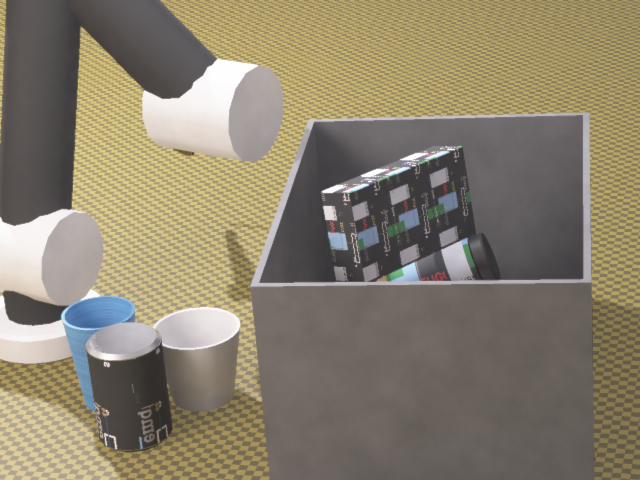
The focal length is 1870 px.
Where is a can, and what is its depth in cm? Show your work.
Position in the image: (129, 386)
Opposite edges: (121, 323), (137, 451)
Apparent span = √((137 − 121)² + (451 − 323)²) = 129 px
Real span ≈ 12.7 cm
Depth = focal length × real span / apparent span = 1870 × 12.7 / 129 = 184.1 cm
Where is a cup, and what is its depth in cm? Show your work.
Position in the image: (200, 356)
Opposite edges: (192, 308), (217, 407)
Apparent span = √((217 − 192)² + (407 − 308)²) = 102 px
Real span ≈ 10.9 cm
Depth = focal length × real span / apparent span = 1870 × 10.9 / 102 = 199.8 cm
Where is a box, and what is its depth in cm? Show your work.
Position in the image: (398, 214)
Opposite edges: (381, 168), (418, 260)
Apparent span = √((418 − 381)² + (260 − 168)²) = 99 px
Real span ≈ 9.8 cm
Depth = focal length × real span / apparent span = 1870 × 9.8 / 99 = 185.1 cm
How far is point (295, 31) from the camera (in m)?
2.98
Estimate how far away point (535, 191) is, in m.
2.01
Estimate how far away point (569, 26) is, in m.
2.90
